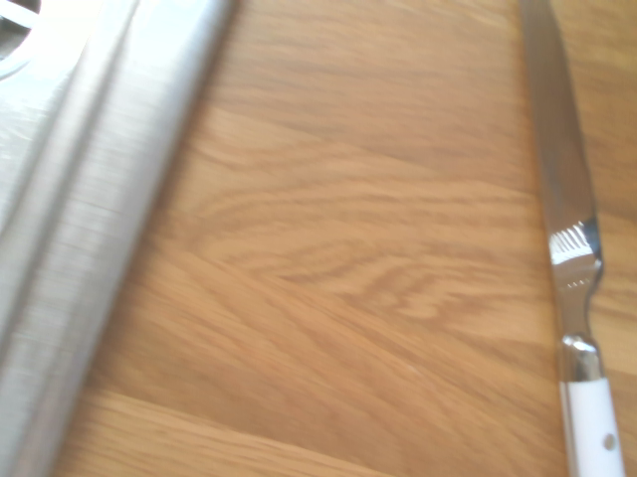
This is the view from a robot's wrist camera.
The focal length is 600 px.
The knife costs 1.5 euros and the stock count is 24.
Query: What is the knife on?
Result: The knife is on the wooden surface.
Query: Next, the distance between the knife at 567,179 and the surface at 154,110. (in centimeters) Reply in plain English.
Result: Best guess: 14.3 cm.
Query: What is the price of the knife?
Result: 1.5 euros
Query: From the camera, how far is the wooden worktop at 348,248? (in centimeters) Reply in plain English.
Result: About 21.0 cm from the camera.
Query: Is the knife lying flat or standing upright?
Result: The knife is lying flat.
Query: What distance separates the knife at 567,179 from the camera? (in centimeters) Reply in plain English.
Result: I'd say 20.8 cm.
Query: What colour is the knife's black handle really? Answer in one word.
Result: White
